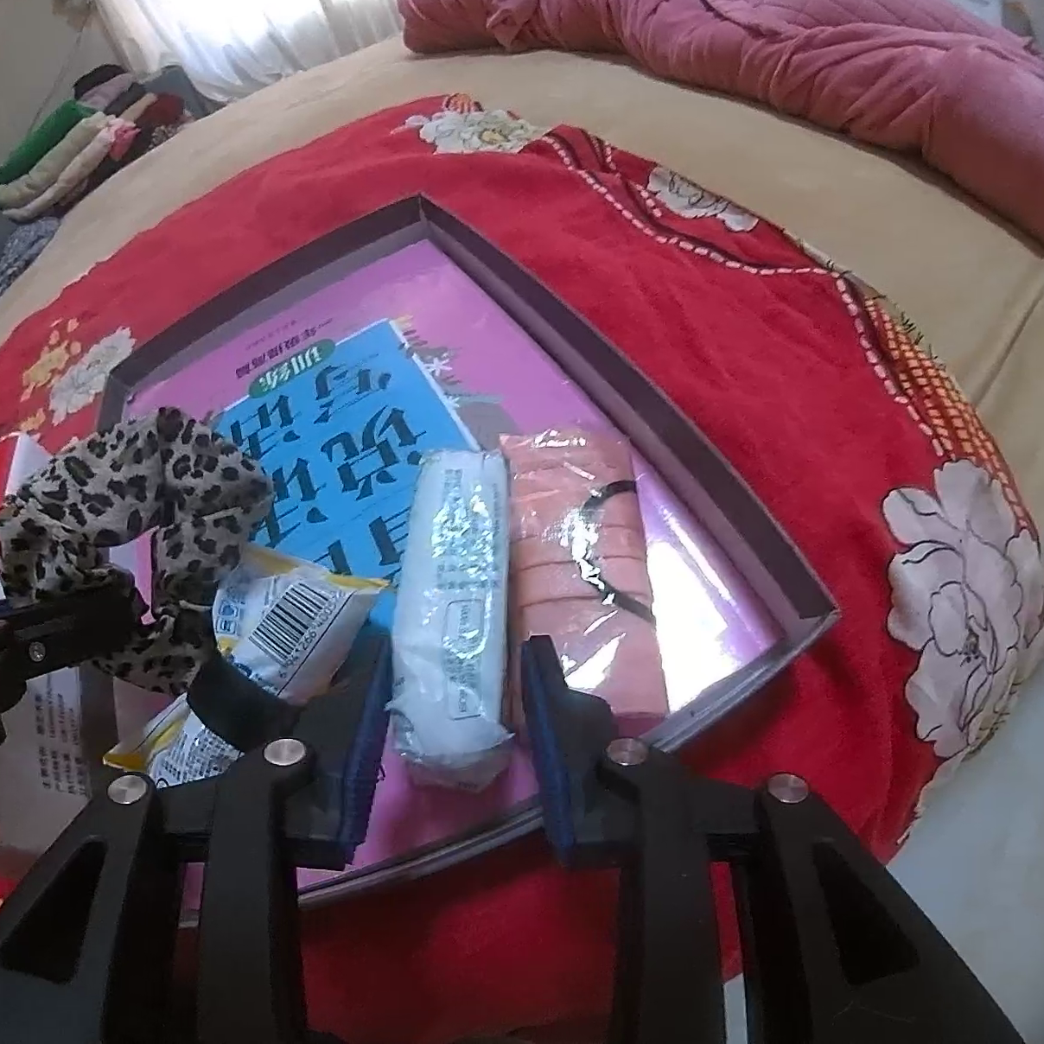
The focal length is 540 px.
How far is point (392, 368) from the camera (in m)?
0.236
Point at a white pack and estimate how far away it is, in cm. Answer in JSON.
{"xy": [452, 578], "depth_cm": 11.7}
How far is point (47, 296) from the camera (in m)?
0.600
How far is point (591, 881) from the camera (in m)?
0.118
